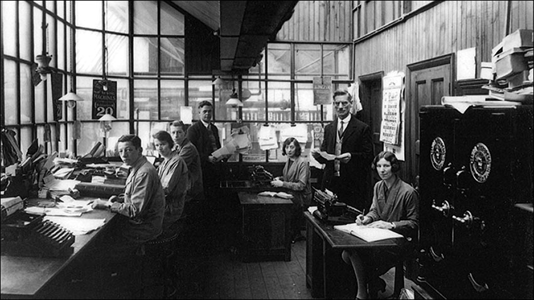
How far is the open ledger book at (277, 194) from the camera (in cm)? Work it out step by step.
Endpoints: (259, 193), (293, 197)
Physical size ~ 33.0 cm
Size in pixels = sqrt((293 - 259)**2 + (197 - 193)**2) = 34 px
Focal length ~ 470 px
Depth = focal length * physical size / size in pixels = 470 * 33.0 / 34 = 456.2 cm
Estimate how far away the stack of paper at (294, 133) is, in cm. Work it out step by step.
Endpoints: (280, 133), (307, 133)
Physical size ~ 33.5 cm
Size in pixels = 307 - 280 = 27 px
Depth = focal length * physical size / size in pixels = 470 * 33.5 / 27 = 583.1 cm
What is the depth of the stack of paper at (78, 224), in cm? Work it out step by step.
Endpoints: (44, 218), (105, 221)
Physical size ~ 34.0 cm
Size in pixels = sqrt((105 - 44)**2 + (221 - 218)**2) = 61 px
Depth = focal length * physical size / size in pixels = 470 * 34.0 / 61 = 262.0 cm
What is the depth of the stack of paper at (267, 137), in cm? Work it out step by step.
Endpoints: (267, 125), (267, 150)
Physical size ~ 29.7 cm
Size in pixels = 150 - 125 = 25 px
Depth = focal length * physical size / size in pixels = 470 * 29.7 / 25 = 558.4 cm
